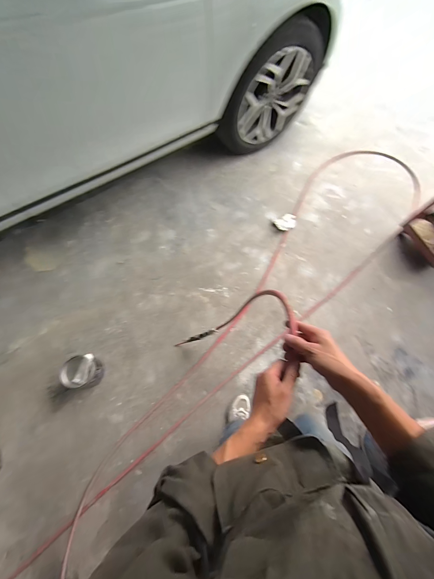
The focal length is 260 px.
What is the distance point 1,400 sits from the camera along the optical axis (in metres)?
1.35

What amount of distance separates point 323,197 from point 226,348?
1.23 meters

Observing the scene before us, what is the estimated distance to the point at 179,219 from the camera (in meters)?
1.67

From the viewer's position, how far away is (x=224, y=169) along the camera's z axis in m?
1.78

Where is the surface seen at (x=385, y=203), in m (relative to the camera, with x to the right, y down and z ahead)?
(1.121, -0.576, 1.706)

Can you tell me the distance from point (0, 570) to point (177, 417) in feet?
3.10

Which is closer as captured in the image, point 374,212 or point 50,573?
point 50,573

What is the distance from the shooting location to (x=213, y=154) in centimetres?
181.1

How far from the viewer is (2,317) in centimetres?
154.3

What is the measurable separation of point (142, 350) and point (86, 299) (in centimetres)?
46.9

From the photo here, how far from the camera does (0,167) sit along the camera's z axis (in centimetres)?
104.4

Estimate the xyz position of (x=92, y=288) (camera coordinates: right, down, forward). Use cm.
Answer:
(-75.4, -0.7, 154.6)

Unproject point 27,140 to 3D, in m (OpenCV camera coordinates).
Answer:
(-0.759, -0.597, 1.025)

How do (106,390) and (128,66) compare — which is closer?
(128,66)

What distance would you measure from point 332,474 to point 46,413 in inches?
60.47

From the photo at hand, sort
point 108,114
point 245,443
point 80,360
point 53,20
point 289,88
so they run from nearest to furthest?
point 245,443 → point 53,20 → point 108,114 → point 80,360 → point 289,88

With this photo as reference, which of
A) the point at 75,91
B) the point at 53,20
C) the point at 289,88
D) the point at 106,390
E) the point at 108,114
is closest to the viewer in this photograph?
the point at 53,20

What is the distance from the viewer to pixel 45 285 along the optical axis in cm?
154.8

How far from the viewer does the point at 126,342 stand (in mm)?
1446

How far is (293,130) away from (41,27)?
1.53 meters

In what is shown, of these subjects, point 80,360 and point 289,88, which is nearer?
point 80,360

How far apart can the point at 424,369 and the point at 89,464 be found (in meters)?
1.83

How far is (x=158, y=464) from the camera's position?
1.22m
